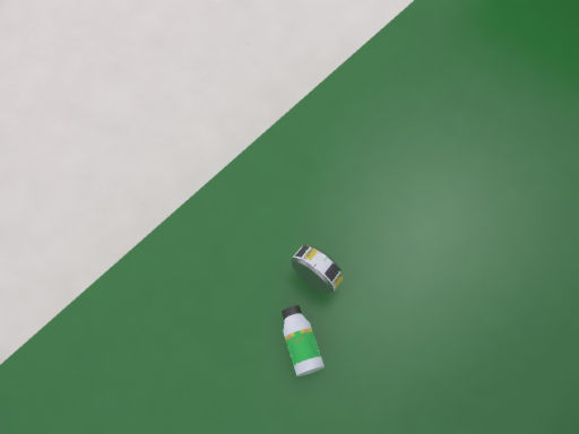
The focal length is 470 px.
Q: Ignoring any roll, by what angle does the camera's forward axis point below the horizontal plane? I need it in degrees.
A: About 65 deg
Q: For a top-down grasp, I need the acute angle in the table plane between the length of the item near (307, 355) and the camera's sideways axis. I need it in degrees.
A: About 72 deg
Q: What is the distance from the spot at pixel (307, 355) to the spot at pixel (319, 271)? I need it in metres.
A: About 0.125 metres
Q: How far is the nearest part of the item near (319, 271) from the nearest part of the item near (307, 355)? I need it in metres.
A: About 0.043 metres
